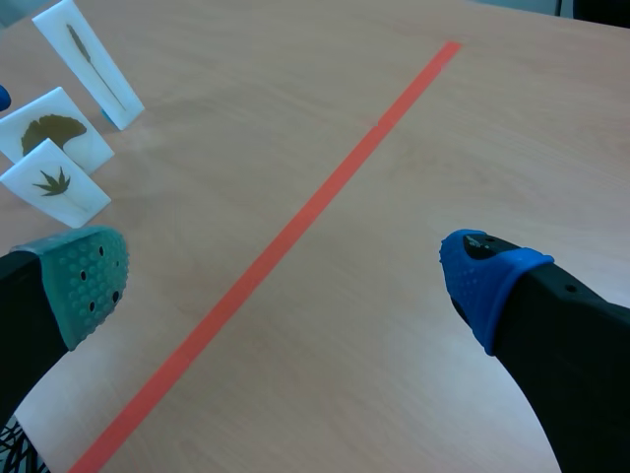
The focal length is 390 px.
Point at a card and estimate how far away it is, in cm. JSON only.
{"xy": [62, 24], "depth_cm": 40.3}
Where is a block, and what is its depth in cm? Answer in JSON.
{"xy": [53, 117], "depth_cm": 40.8}
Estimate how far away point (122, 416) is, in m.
0.308
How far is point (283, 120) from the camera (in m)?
0.466
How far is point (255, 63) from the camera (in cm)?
53.9
